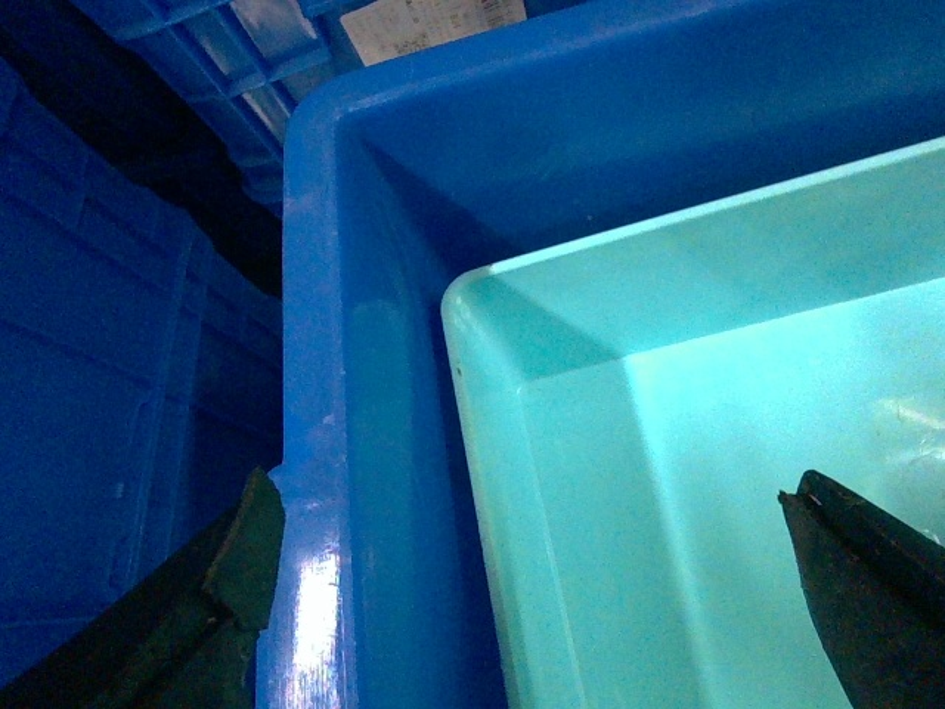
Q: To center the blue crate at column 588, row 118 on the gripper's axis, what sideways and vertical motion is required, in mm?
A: right 24 mm, then up 43 mm
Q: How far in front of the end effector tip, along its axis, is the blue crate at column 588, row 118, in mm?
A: 124 mm
